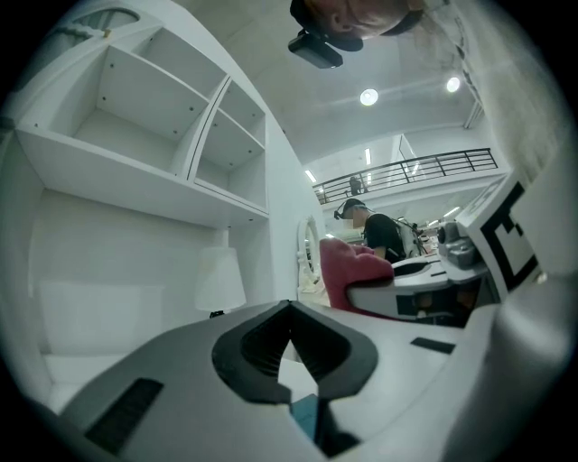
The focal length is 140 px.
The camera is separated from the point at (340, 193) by 3.622 m.
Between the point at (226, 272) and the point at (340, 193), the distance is 3.902 m.
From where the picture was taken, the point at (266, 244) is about 0.451 m away.
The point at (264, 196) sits 0.469 m from the camera.
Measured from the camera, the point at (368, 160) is 3.673 m away.
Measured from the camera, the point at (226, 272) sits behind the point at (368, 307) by 0.234 m.
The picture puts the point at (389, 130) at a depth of 2.832 m.
